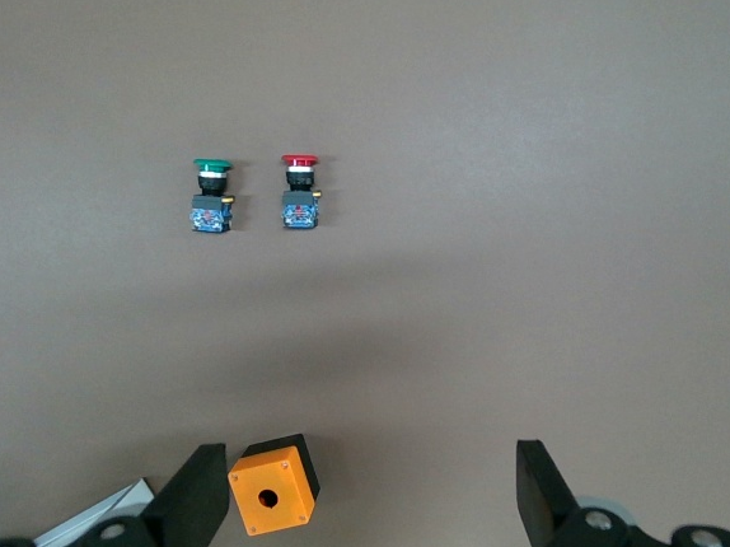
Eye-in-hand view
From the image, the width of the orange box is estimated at 9.0 centimetres.
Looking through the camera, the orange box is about 53.4 centimetres away.
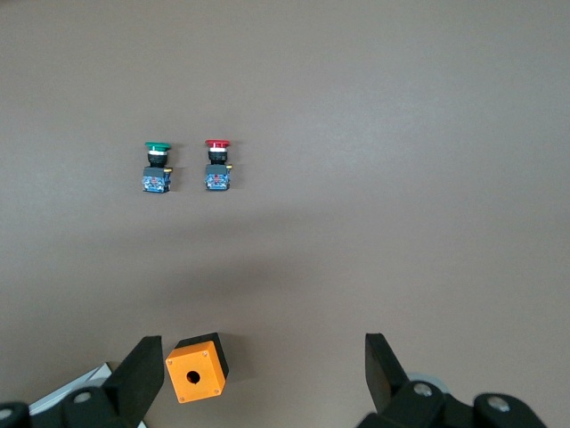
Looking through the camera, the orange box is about 54.1 centimetres away.
